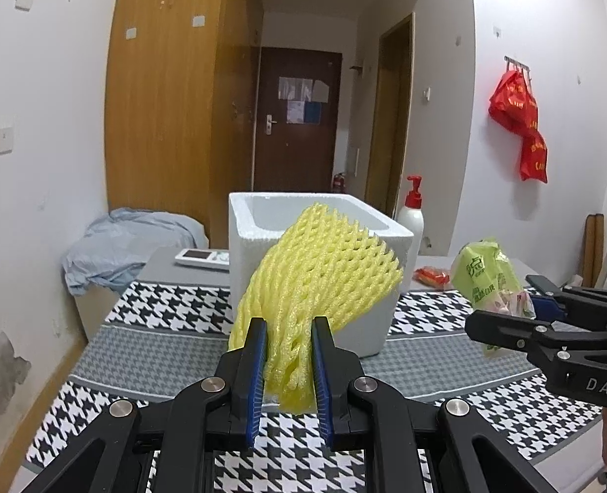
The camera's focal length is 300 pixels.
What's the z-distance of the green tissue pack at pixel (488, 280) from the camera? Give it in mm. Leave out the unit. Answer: 162
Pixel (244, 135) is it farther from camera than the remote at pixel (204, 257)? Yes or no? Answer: yes
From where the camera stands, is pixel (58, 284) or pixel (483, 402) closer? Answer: pixel (483, 402)
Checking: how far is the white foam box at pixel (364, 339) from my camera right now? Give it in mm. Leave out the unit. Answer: 339
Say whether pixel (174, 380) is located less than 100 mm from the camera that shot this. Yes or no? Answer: no
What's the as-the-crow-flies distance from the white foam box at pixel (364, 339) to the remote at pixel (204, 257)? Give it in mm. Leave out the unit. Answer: 336
